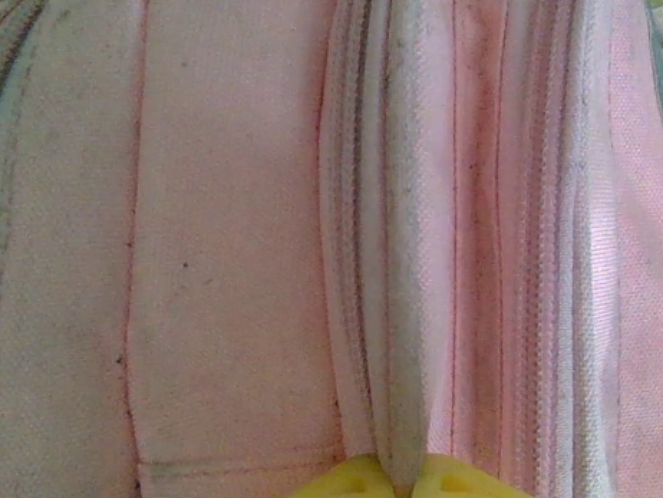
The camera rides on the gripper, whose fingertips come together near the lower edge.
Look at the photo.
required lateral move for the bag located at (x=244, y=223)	Left.
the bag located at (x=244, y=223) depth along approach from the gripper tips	1.9 cm.
